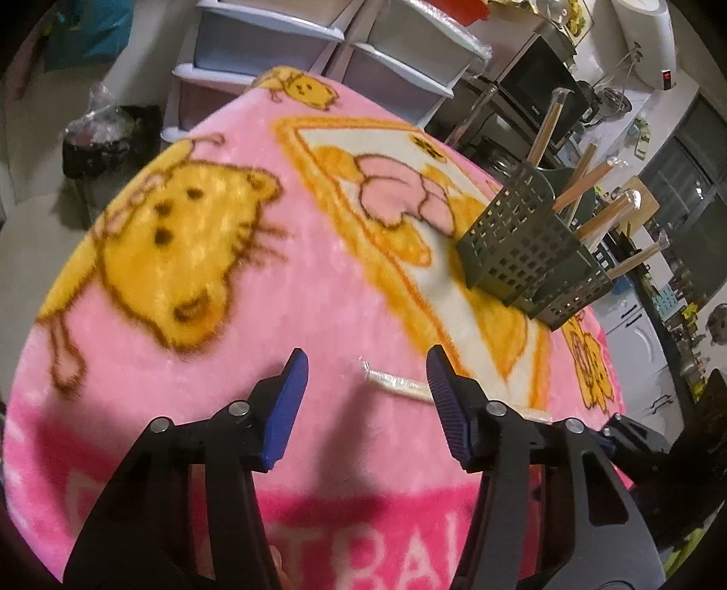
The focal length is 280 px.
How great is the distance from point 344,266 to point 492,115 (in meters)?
1.447

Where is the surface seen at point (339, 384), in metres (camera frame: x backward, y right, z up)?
(-0.136, -0.012, -0.048)

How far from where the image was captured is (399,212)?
0.266 metres

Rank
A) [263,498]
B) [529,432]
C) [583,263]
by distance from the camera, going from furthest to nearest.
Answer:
1. [583,263]
2. [263,498]
3. [529,432]

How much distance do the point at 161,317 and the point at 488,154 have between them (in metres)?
1.195

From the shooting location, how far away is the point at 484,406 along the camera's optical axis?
7.6 centimetres

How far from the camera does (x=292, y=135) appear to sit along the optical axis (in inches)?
10.39

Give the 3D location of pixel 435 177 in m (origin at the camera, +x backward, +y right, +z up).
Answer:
(-0.391, 0.110, 0.169)

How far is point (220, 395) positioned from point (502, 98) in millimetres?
950

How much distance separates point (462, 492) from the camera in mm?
125

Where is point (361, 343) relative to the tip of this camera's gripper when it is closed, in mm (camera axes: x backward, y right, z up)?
(-26, -1, 4)

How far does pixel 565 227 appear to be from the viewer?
0.189 m

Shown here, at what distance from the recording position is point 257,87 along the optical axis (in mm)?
309

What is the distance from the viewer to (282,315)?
14.3 cm

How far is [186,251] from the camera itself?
134 mm

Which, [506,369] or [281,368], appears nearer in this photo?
[281,368]

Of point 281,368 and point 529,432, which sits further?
point 281,368

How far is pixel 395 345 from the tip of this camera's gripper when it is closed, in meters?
0.043

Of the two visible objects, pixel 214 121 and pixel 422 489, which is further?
pixel 214 121

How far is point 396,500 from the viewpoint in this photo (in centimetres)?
10.9

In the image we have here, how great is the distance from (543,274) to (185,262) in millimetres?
291

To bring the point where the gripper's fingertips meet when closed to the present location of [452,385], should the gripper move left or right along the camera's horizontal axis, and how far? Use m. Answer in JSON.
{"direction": "right", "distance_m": 0.031}

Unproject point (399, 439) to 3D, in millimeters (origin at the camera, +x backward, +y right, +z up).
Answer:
(-132, 19, -79)

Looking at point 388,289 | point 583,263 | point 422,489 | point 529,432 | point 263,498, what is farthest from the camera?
point 583,263

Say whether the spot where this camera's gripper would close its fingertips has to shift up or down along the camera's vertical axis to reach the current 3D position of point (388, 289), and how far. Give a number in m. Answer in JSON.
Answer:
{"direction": "up", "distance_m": 0.034}

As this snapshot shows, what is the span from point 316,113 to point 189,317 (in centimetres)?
34.6
